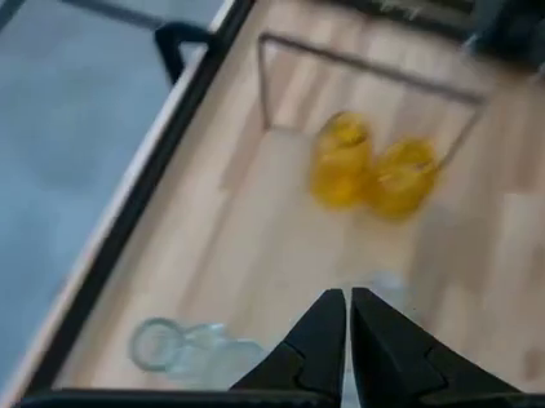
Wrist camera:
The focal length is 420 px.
(1) Estimate the yellow vase at pixel (342, 141)'s real width, not how big it looks in the image. I need it in millimetres. Format: JSON
Solution: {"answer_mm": 51}
(2) What's the range from the camera to the yellow vase at pixel (342, 141), in millimetres? Format: JSON
Solution: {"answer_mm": 360}
